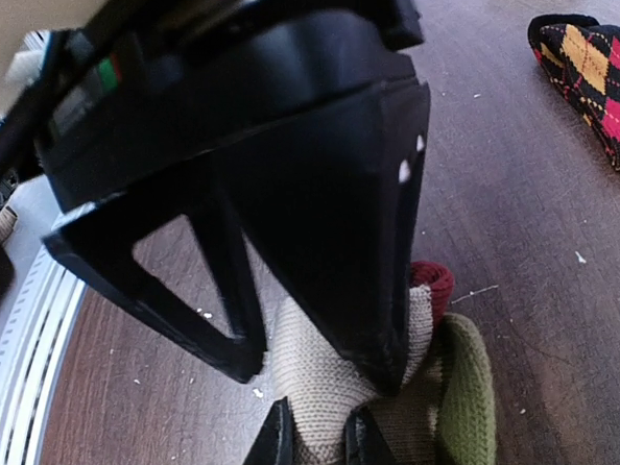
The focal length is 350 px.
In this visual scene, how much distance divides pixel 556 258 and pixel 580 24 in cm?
17.2

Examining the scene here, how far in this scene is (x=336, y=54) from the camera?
0.03 m

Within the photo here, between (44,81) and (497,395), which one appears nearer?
(44,81)

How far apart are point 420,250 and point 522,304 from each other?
0.152 feet

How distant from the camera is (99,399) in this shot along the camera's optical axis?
0.496 ft

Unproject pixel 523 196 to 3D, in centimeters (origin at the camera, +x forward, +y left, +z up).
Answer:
(13.0, -9.0, 1.5)

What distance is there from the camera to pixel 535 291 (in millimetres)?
105

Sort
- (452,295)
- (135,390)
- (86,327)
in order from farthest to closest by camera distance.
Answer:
(86,327) > (135,390) > (452,295)

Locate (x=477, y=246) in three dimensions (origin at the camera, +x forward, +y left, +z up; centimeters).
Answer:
(12.6, -6.5, -0.6)

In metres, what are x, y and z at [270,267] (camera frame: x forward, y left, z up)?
(0.052, 0.006, -0.005)

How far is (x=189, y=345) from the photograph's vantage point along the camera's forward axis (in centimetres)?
9.2

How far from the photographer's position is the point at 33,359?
19.6cm

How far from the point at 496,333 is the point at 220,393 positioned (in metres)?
0.11

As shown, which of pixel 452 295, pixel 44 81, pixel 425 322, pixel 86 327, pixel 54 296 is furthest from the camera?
pixel 54 296

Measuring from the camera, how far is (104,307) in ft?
0.65

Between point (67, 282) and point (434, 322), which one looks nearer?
point (434, 322)

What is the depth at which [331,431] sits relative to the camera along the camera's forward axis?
0.07m

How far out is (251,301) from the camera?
0.11 m

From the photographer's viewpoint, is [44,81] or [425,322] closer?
[44,81]

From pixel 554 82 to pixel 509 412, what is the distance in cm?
17.9

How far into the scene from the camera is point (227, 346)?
101 mm

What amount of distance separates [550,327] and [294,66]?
0.11 meters

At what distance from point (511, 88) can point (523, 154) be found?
0.06 meters
